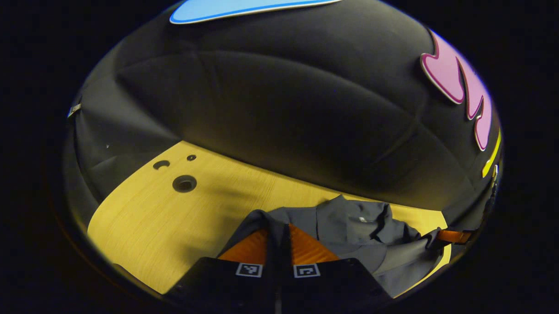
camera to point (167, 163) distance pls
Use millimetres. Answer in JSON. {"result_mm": 284}
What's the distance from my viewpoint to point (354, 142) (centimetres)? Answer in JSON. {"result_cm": 20.1}
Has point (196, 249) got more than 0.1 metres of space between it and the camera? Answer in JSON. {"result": true}
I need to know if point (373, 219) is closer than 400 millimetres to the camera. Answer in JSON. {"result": true}
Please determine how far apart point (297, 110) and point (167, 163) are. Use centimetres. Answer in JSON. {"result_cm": 32.3}
